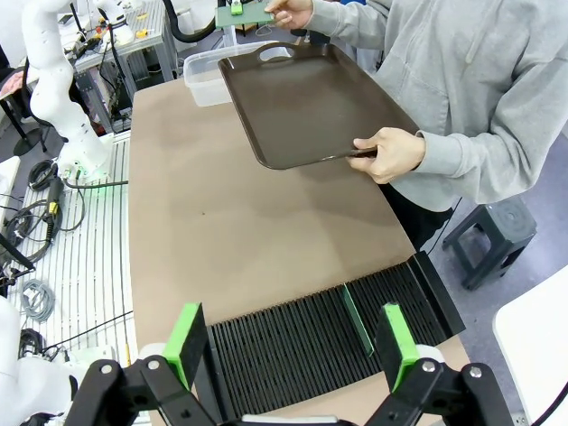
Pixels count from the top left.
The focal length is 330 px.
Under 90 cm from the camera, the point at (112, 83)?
no
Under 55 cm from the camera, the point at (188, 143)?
no
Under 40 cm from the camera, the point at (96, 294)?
no
